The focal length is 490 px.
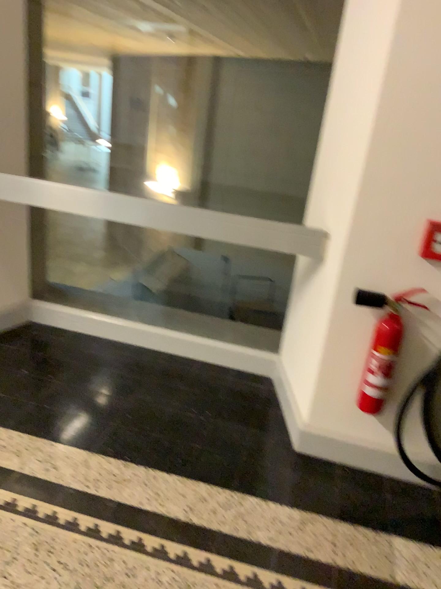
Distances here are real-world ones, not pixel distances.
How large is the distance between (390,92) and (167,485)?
1651 millimetres

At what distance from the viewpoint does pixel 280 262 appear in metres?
2.65

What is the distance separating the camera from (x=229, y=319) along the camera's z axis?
3006mm

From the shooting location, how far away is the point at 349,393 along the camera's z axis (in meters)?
2.08

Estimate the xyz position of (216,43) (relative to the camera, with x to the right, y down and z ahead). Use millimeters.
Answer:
(-26, -1179, 2311)

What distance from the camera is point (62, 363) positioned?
103 inches

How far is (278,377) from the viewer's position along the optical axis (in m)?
2.57

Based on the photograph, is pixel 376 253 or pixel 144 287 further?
pixel 144 287

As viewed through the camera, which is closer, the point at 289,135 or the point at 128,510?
the point at 128,510

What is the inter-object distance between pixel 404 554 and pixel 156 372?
4.72 feet

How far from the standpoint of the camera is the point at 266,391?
2.60 m

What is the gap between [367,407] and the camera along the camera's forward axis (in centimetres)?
196

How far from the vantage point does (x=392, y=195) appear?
5.82ft

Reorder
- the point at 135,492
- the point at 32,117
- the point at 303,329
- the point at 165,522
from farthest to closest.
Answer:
the point at 32,117, the point at 303,329, the point at 135,492, the point at 165,522

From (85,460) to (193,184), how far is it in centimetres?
143

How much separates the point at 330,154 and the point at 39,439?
5.63 feet

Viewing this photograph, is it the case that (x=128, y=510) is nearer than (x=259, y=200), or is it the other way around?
(x=128, y=510)

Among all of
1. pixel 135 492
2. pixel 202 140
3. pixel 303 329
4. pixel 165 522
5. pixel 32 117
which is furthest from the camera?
pixel 32 117

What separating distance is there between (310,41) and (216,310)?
5.06 ft

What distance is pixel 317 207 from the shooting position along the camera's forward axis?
6.87 feet

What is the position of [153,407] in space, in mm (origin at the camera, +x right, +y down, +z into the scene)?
(-326, 551, 2350)

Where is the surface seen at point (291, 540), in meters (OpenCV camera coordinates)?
(0.25, 0.89, 1.74)

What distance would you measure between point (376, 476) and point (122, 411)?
1167 mm
